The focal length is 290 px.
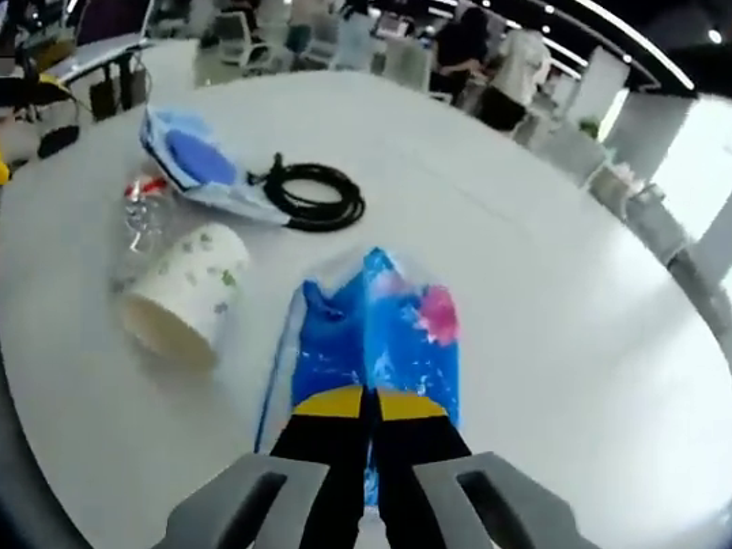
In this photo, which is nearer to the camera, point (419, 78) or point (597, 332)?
point (597, 332)

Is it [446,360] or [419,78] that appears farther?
[419,78]

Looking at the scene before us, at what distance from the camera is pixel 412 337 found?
14.5 cm

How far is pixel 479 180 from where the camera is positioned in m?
0.463

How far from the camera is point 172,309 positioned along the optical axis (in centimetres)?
11.8

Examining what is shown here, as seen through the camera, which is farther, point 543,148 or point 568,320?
point 543,148

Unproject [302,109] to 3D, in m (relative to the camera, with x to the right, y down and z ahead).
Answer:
(-0.124, -0.319, 0.484)

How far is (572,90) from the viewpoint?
3327 millimetres

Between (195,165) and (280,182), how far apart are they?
0.102 metres

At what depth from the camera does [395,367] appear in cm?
12.7

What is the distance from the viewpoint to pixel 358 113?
535 millimetres

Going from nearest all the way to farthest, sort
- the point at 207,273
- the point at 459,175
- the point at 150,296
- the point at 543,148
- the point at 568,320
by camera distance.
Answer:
1. the point at 150,296
2. the point at 207,273
3. the point at 568,320
4. the point at 459,175
5. the point at 543,148

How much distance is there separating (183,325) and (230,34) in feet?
9.194

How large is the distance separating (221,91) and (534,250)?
68.7cm

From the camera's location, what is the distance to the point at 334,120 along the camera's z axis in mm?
475

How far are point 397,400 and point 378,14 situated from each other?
12.213 ft

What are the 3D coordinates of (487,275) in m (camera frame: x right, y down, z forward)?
(0.133, 0.002, 0.296)

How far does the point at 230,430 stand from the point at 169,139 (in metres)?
0.266

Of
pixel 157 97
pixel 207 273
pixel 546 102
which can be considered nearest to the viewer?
pixel 207 273

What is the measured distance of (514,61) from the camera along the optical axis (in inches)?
63.02

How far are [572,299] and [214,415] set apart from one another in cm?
40.9

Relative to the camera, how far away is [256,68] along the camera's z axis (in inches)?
78.06

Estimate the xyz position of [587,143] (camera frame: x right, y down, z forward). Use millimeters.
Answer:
(1483, -859, 1358)
